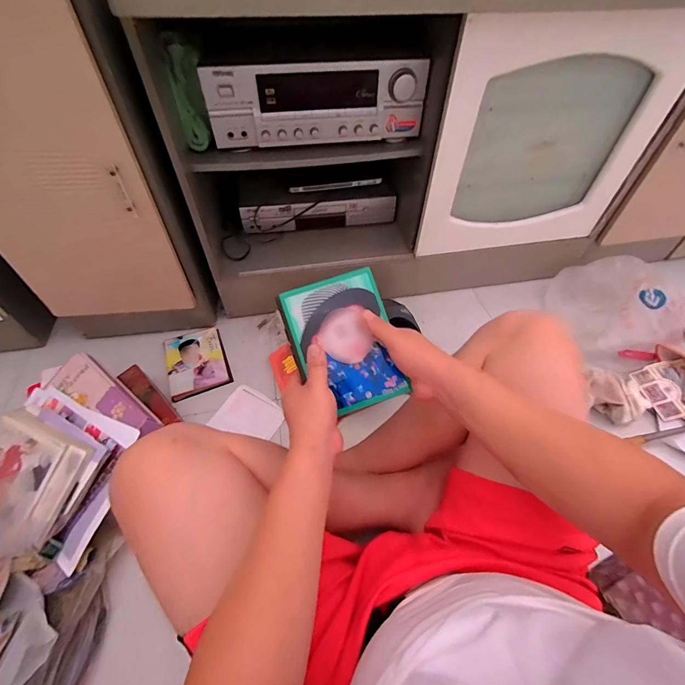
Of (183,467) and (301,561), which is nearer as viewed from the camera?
(301,561)

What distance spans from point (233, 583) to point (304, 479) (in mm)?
108

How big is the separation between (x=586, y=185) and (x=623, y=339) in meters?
0.38

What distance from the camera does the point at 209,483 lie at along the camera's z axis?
0.40 meters

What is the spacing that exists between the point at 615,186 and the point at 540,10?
0.52 m

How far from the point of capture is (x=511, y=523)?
1.434 feet

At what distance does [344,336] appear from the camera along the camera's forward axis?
462 mm

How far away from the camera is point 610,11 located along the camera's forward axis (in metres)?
0.55

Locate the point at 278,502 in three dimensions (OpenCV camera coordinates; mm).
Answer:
(-63, 157, 343)

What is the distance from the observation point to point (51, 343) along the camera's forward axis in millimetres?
888

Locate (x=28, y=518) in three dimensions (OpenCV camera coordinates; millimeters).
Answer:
(-491, 275, 545)

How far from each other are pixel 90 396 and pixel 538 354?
0.77 m

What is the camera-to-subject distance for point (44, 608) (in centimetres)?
48.7

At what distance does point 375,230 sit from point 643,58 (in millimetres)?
609

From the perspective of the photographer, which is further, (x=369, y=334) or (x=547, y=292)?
(x=547, y=292)

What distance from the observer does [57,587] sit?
512 mm

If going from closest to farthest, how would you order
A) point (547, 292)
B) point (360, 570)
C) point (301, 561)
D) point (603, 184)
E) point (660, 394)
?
1. point (301, 561)
2. point (360, 570)
3. point (660, 394)
4. point (603, 184)
5. point (547, 292)

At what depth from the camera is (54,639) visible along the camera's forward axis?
0.47 meters

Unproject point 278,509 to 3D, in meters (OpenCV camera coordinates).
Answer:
(-0.062, 0.163, 0.339)

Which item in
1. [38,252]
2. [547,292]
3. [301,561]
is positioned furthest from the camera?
[547,292]

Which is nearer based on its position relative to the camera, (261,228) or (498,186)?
(498,186)

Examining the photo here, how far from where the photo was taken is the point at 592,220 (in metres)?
0.92

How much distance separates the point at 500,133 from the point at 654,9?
256 mm
